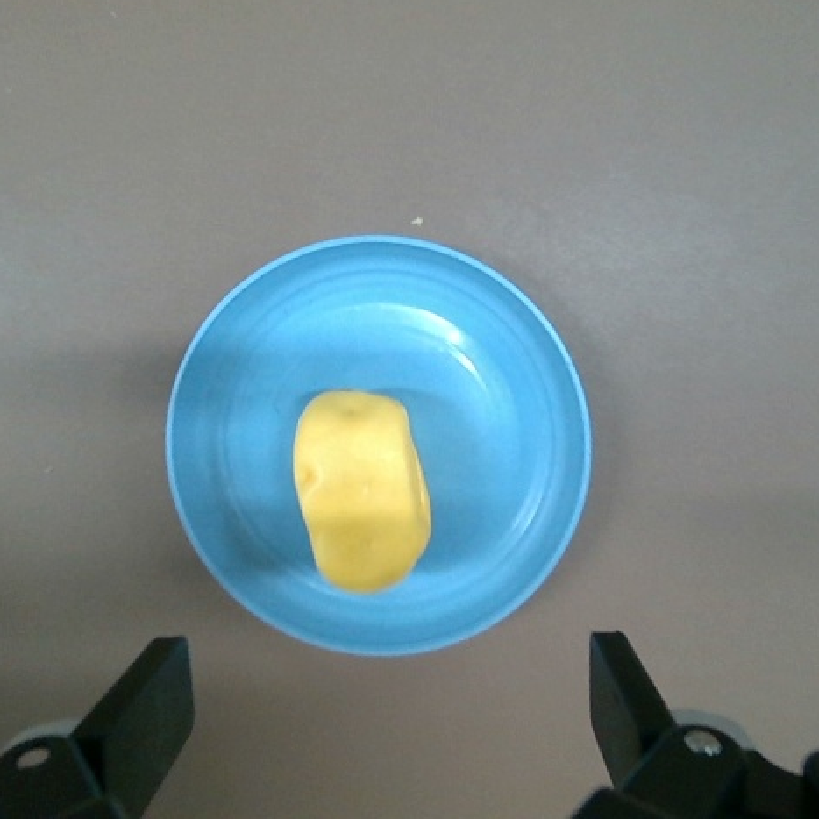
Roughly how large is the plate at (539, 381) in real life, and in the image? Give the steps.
True size ≈ 19.5 cm
Opposite edges: (167, 446), (591, 446)
Size in the image = 591 − 167 = 424 px
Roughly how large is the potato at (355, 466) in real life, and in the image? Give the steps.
True size ≈ 8.9 cm
Opposite edges: (335, 391), (387, 586)
Size in the image = √((387 − 335)² + (586 − 391)²) = 202 px
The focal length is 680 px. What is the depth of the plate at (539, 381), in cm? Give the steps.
Distance from the camera = focal length × true size ÷ size in the image = 680 × 19.5 ÷ 424 = 31.3 cm
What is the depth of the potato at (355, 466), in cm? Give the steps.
Distance from the camera = focal length × true size ÷ size in the image = 680 × 8.9 ÷ 202 = 30.0 cm
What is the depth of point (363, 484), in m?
0.287
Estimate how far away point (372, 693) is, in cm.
35.4
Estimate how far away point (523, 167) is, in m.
0.317
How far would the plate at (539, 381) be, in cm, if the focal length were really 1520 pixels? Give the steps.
Distance from the camera = focal length × true size ÷ size in the image = 1520 × 19.5 ÷ 424 = 69.9 cm
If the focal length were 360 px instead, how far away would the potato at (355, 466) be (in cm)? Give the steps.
Distance from the camera = focal length × true size ÷ size in the image = 360 × 8.9 ÷ 202 = 15.9 cm
